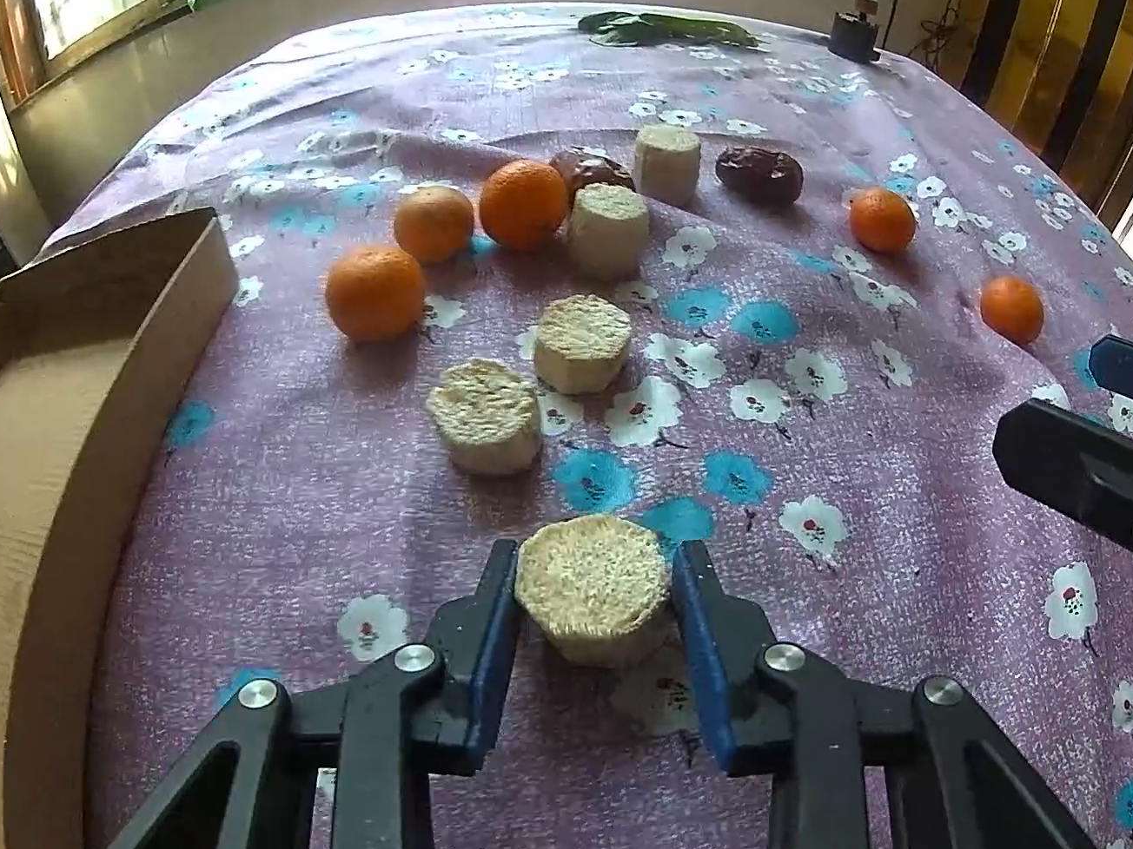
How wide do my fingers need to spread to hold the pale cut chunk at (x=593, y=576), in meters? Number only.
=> 0.031
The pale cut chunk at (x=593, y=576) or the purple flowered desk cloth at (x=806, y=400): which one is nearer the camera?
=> pale cut chunk
